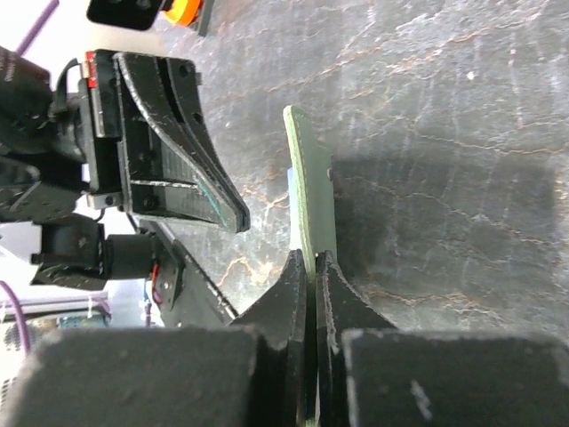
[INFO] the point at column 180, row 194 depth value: 25 cm
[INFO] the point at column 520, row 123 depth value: 15 cm
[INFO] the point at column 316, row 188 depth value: 14 cm
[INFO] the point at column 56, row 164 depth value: 32 cm
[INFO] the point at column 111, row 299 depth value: 83 cm
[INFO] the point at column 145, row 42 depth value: 26 cm
